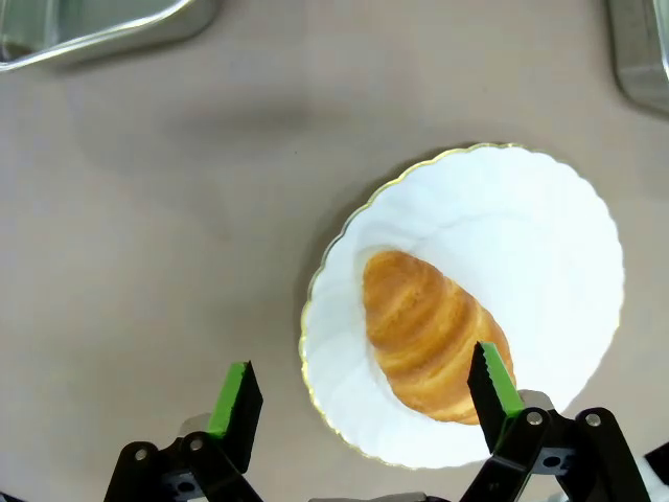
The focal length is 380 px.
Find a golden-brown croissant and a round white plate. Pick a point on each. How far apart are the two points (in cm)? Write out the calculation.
Golden-brown croissant: at (425, 324), depth ≈ 17.7 cm
Round white plate: at (503, 217), depth ≈ 19.4 cm
Offset in the image plane ≈ 7.3 cm
Depth offset = 19.4 - 17.7 = 1.7 cm
Distance = √(offset in the image plane² + depth offset²) = √(7.3² + 1.7²) = 7.5 cm
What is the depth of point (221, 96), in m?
0.173
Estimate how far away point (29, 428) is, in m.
0.228
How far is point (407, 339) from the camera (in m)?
0.179
